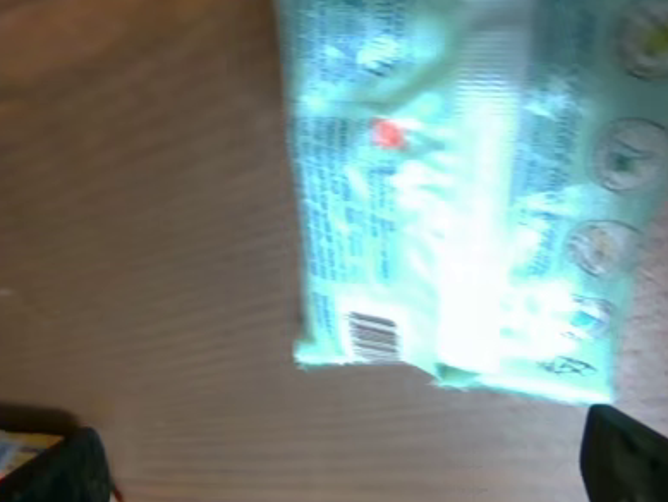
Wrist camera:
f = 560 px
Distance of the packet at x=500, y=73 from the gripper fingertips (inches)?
Around 3.1 in
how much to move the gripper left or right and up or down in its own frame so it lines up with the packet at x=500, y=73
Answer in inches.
Right 1.3 in; up 2.3 in
